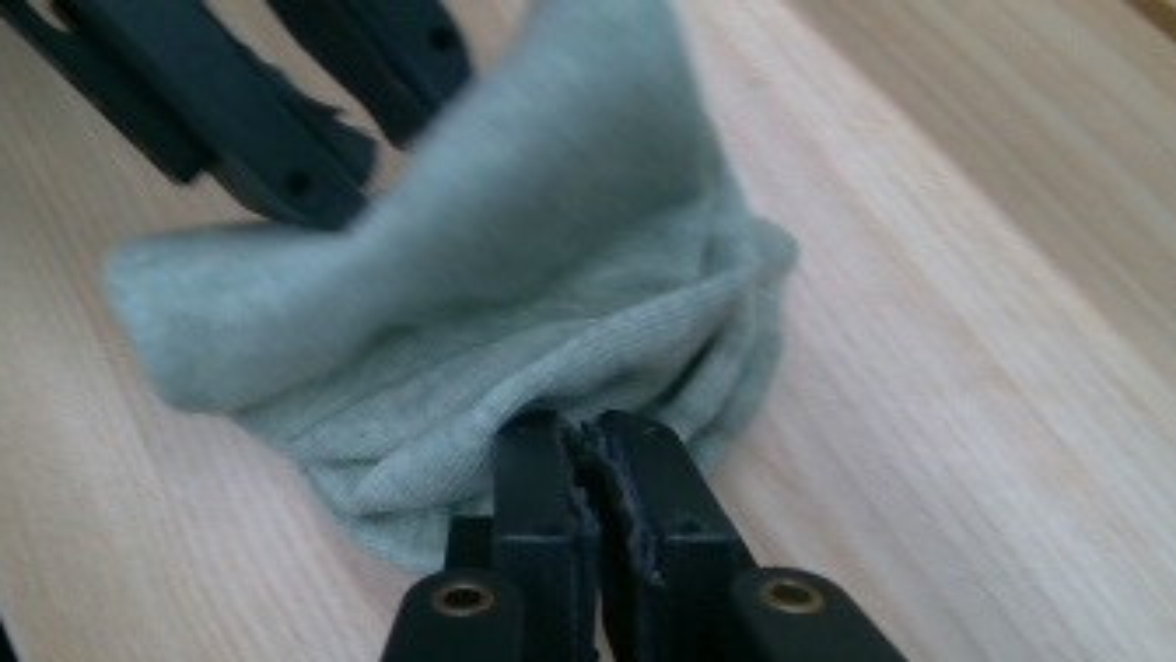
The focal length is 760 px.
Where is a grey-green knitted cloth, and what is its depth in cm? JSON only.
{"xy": [554, 278], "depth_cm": 9.4}
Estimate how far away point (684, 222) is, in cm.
9.4
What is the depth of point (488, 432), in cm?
9.0
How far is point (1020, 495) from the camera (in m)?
0.11
